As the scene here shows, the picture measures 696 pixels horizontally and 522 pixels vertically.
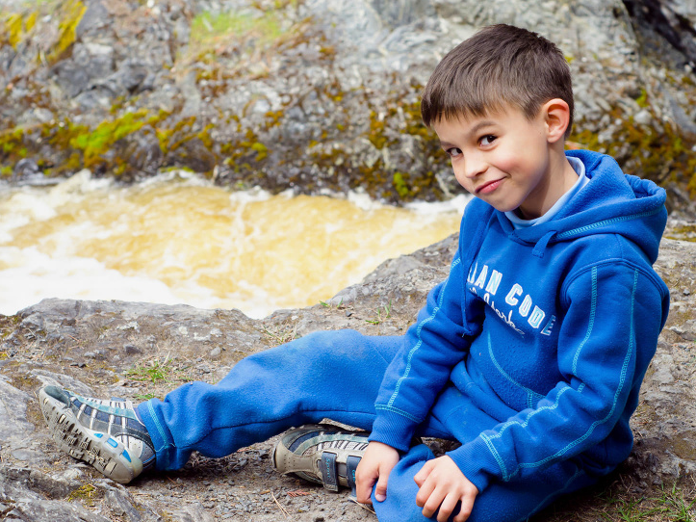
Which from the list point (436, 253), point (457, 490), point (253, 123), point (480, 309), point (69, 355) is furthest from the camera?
point (253, 123)

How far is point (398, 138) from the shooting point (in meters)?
6.65

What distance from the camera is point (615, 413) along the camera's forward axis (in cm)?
199

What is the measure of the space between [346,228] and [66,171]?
2.87 m

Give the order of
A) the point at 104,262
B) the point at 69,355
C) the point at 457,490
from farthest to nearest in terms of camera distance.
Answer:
the point at 104,262, the point at 69,355, the point at 457,490

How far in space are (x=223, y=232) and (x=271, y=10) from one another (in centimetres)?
280

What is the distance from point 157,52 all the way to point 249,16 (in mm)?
1035

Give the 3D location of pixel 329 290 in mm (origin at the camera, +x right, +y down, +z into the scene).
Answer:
(-140, 226, 5456)

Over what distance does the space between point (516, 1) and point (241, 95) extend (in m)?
2.98

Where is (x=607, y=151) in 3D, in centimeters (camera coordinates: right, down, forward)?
(238, -100, 652)

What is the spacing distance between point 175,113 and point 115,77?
2.75 feet

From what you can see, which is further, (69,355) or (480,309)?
(69,355)

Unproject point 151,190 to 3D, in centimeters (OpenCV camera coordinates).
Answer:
(-183, -66, 667)

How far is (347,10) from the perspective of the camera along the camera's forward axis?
7369 mm

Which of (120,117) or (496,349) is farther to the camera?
(120,117)

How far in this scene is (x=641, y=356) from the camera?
1.99 m

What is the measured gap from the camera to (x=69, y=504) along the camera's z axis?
205 centimetres

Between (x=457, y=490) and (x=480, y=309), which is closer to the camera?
(x=457, y=490)

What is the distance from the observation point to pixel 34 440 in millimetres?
2707

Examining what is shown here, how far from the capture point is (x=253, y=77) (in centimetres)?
706

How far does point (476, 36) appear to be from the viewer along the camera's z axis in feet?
7.50

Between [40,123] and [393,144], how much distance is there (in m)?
3.57

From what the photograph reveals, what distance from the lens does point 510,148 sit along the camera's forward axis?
2.05 meters
